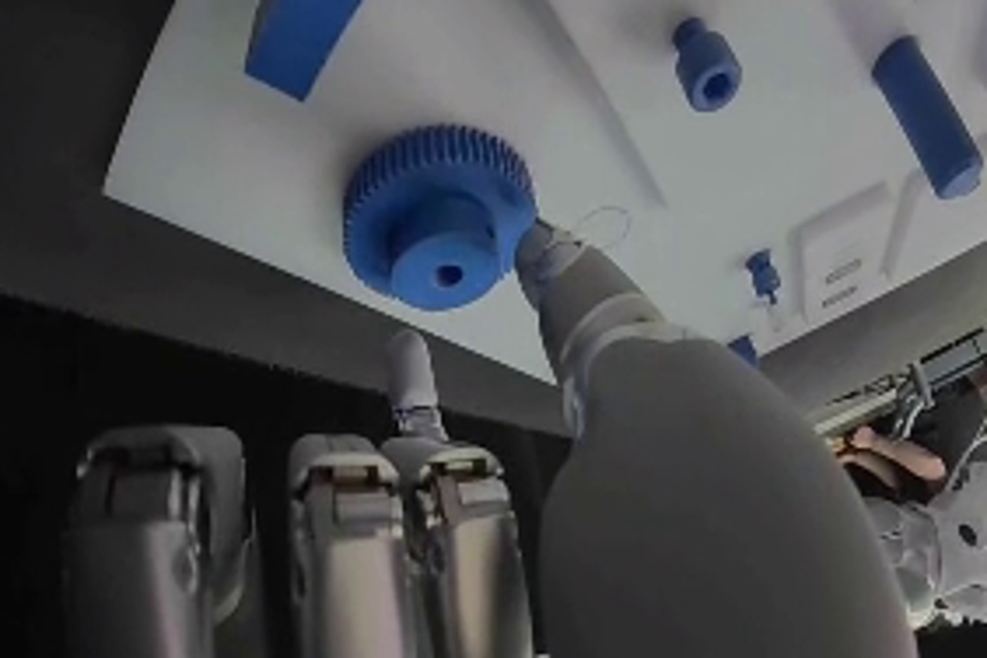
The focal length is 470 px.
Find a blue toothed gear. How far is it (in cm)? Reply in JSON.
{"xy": [439, 215], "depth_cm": 12.3}
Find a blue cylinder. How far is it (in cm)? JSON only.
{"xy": [939, 138], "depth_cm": 9.1}
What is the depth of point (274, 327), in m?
0.180
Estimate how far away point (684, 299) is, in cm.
24.1
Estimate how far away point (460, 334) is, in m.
0.217
